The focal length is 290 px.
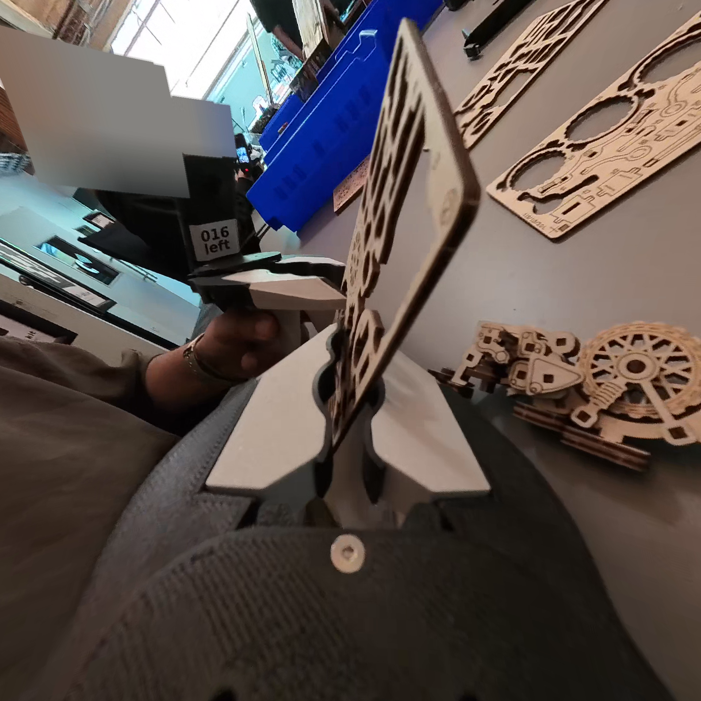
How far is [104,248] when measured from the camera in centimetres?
100.3

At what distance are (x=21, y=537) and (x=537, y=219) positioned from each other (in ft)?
1.146

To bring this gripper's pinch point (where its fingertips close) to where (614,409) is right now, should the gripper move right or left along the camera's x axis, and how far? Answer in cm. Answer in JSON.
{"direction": "right", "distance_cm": 9.2}

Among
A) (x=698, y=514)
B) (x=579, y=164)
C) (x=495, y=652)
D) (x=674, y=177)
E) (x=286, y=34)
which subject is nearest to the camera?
(x=495, y=652)

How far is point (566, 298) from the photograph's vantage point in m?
0.150

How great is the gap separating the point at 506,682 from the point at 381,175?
0.109 m

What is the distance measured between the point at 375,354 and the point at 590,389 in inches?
3.43

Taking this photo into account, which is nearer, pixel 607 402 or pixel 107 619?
pixel 107 619

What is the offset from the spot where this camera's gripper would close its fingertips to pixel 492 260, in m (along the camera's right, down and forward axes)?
(0.094, -0.045, 0.043)

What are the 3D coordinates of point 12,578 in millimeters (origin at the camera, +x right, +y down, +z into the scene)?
(-169, 114, 147)

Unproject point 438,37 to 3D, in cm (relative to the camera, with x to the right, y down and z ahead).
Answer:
(16.4, -58.1, 54.6)

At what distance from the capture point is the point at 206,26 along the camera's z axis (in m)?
4.497

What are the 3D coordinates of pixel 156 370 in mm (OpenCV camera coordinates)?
(-213, 22, 323)

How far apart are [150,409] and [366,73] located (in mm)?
502

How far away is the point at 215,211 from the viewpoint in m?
0.234

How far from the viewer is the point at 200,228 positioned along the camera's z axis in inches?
9.22

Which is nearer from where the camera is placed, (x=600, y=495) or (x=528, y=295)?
(x=600, y=495)

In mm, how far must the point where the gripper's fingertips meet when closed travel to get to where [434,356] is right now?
68

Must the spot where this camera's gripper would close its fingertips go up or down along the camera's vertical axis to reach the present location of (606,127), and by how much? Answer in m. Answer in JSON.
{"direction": "up", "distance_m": 0.126}

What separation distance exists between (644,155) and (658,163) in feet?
0.039

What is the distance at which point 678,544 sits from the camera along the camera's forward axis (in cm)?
9.0

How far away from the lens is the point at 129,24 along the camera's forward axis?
4310 mm

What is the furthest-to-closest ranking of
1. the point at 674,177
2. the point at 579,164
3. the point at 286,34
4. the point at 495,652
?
the point at 286,34
the point at 579,164
the point at 674,177
the point at 495,652

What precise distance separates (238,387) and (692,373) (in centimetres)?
34.4

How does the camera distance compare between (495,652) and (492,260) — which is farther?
(492,260)

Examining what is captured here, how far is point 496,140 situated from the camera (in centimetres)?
25.9

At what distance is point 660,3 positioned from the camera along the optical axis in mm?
206
